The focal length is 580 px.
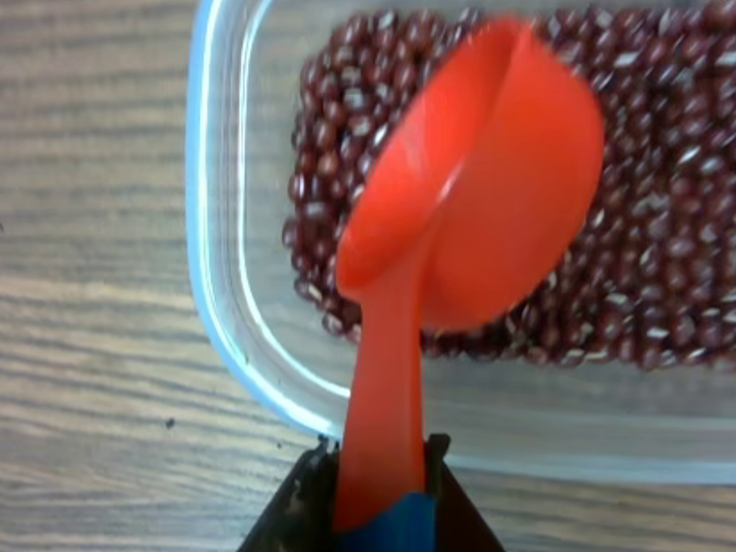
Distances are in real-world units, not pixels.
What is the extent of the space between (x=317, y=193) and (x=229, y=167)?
0.054 m

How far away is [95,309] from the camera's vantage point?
0.199 m

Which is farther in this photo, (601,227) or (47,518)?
(47,518)

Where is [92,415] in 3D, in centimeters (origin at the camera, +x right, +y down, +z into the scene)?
(-9.5, 4.8, 20.2)

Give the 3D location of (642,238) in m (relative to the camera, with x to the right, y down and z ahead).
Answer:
(0.072, -0.010, 0.149)

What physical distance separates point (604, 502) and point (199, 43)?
197 millimetres

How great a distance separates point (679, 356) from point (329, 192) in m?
0.097

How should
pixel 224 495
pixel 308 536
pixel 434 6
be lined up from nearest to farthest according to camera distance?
pixel 308 536
pixel 434 6
pixel 224 495

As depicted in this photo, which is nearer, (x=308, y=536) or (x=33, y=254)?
(x=308, y=536)

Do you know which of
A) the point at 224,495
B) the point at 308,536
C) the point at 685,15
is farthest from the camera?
the point at 224,495

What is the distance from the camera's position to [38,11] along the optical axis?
192 mm

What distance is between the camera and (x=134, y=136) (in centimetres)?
19.1

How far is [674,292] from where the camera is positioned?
14.4 centimetres

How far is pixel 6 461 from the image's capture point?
20.8cm

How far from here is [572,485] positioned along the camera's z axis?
18.4 centimetres

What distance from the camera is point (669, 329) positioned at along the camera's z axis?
5.63 inches

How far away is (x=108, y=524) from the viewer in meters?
0.205

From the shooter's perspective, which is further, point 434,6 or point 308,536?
point 434,6

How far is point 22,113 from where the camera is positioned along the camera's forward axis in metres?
0.196

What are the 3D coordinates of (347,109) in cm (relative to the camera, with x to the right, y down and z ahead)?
(-0.5, -4.2, 14.7)

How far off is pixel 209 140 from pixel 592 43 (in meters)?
0.118

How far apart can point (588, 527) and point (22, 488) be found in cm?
19.5

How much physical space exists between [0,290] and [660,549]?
0.236m
